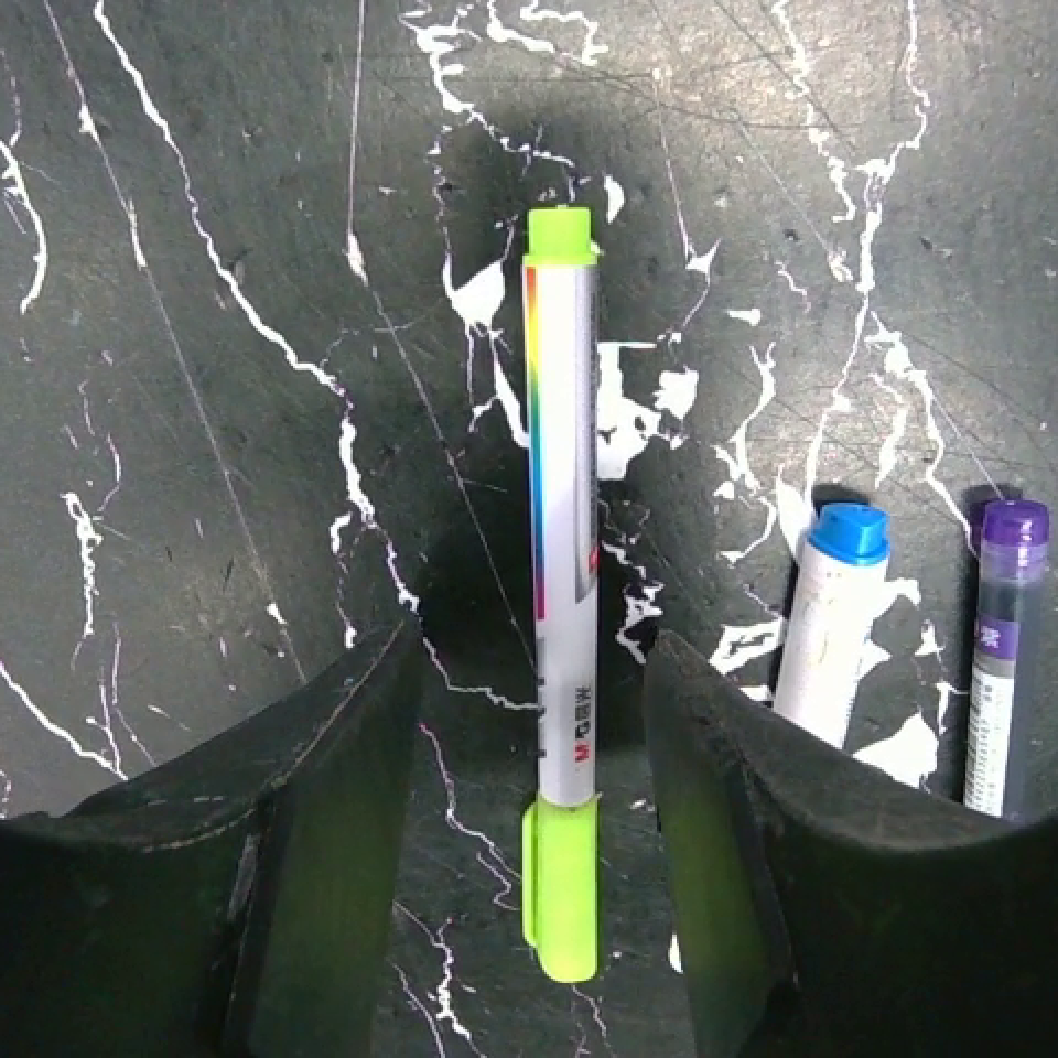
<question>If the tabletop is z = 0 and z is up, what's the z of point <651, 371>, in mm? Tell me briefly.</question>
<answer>Its height is 0 mm.</answer>
